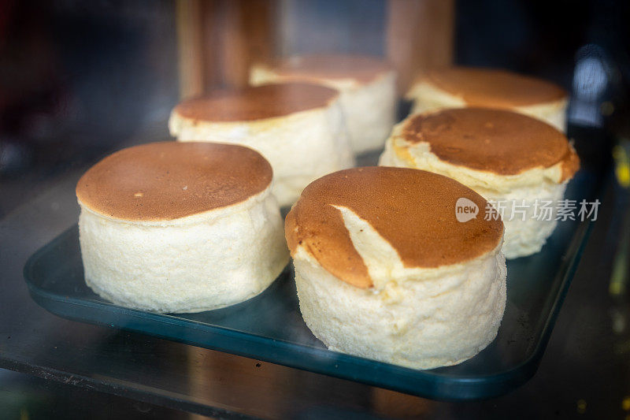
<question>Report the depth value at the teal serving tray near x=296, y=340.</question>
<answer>19.5 in</answer>
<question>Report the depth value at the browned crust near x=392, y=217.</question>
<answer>19.5 in</answer>
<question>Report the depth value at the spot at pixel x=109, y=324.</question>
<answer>19.7 in</answer>
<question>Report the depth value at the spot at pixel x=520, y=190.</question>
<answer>22.3 in</answer>
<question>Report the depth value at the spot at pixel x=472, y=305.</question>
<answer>18.6 in</answer>
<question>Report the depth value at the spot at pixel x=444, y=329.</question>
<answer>18.5 in</answer>
